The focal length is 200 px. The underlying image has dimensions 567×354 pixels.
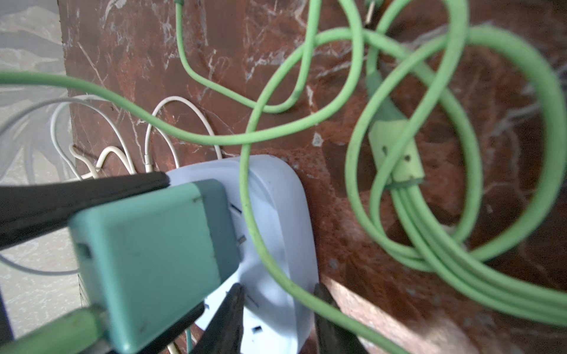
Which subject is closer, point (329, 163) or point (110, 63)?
point (329, 163)

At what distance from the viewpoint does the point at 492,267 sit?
67 mm

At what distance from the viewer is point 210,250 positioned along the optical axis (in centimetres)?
7.6

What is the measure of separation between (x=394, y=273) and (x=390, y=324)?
24 mm

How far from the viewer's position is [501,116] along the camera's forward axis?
6.2cm

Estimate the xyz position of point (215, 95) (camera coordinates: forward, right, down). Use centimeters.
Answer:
(13.3, -4.0, -5.1)

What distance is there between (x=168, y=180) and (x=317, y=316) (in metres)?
0.080

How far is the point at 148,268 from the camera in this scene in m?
0.059

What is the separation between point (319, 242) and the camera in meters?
0.104

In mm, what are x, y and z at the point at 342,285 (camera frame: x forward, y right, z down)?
(101, 33, 51)

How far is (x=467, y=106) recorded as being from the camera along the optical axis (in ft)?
0.216

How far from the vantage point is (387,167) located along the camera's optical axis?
69 millimetres

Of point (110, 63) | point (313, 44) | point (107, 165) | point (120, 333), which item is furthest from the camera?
point (107, 165)

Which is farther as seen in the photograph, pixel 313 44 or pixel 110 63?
pixel 110 63

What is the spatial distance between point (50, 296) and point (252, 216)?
71.7cm

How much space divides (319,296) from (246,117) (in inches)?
3.75

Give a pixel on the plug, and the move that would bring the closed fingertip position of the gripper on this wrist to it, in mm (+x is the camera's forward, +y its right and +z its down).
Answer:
(154,245), offset (-34, -36, -31)

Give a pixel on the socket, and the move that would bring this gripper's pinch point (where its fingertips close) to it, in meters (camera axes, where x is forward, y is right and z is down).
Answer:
[276, 214], offset (-0.015, 0.001, -0.037)

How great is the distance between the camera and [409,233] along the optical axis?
2.84 inches
